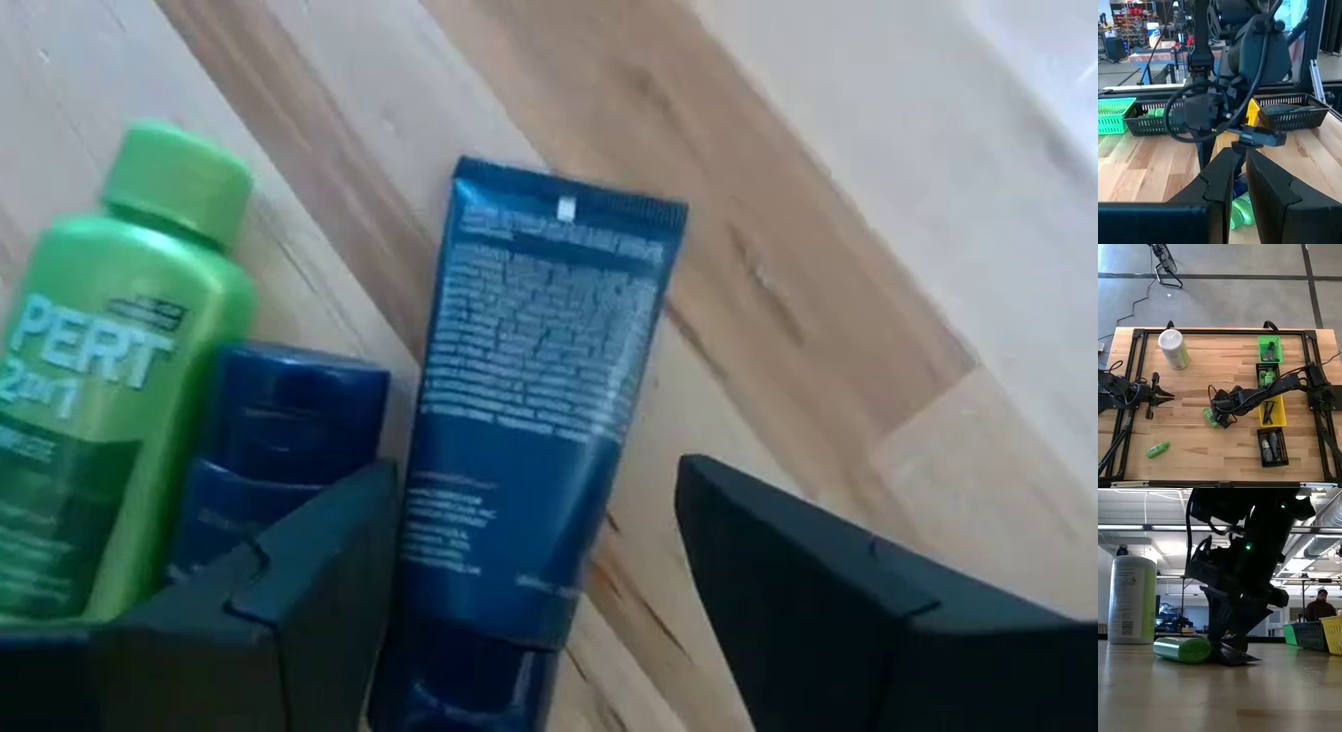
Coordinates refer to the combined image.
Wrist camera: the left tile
[request] Could you tell me how far to the left or right the blue tube at (515,387) is from the fingers (centimetres)? Count left as positive.
[reply] 0.6
[request] Could you tell me how far to the left or right the green bottle at (87,397) is from the fingers (centimetres)? Use signs: + is left.
[reply] 7.2
[request] Could you tell me how far to the left or right the dark blue cap at (281,440) is from the fingers (centimetres)? Use signs: + is left.
[reply] 4.2
[request] How far forward must the end effector still travel before its fingertips draw level with the blue tube at (515,387) (centimetres)?
[reply] 0.6
